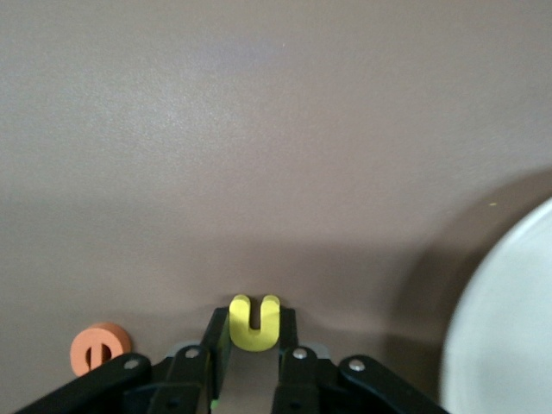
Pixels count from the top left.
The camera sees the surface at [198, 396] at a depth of 0.09 meters.
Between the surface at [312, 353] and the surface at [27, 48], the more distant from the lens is the surface at [27, 48].
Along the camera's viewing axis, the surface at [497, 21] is 0.15 meters out.
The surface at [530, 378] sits 0.16 meters from the camera.
